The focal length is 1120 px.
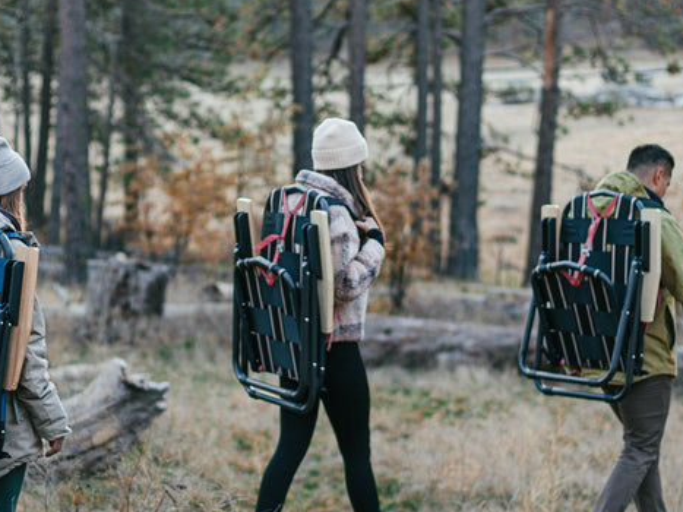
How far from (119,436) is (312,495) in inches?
65.9

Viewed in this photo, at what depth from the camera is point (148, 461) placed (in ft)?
25.2

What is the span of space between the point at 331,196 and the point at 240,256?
0.57m

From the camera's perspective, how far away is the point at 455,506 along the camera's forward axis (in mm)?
8029

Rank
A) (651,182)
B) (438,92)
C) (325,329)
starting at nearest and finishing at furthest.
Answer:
(325,329) → (651,182) → (438,92)

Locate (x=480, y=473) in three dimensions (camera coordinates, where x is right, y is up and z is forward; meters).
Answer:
(1.07, -1.68, 8.66)

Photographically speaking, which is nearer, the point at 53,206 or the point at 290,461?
the point at 290,461

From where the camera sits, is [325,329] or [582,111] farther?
[582,111]

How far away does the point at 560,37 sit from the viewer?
22201 mm

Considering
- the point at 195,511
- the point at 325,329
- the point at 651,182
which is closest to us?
the point at 325,329

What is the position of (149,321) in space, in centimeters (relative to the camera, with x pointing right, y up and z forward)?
(-227, -77, 1310)

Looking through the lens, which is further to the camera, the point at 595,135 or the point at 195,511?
the point at 595,135

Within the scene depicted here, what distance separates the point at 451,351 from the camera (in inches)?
544

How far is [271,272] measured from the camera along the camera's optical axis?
4853 mm

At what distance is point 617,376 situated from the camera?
5316mm

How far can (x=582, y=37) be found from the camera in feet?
91.9

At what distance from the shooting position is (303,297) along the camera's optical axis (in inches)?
181

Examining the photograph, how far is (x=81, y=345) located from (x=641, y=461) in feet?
27.5

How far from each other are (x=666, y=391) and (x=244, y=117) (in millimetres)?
18221

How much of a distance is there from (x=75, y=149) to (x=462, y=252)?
10.1 m

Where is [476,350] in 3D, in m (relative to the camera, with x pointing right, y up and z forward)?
(1.65, -1.16, 13.83)

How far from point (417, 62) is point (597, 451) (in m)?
16.4

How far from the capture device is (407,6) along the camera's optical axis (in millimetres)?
26154
